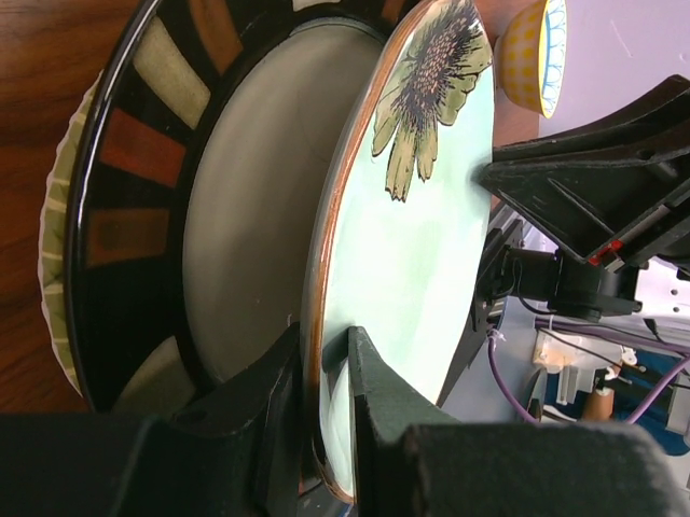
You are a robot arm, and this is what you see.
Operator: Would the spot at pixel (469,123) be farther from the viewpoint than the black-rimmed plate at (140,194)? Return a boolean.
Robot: True
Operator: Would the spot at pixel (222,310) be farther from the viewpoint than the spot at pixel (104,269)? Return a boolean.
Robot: True
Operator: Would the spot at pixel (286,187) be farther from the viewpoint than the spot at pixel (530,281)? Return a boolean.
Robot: False
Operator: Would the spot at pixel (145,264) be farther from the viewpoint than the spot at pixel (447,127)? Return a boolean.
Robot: False
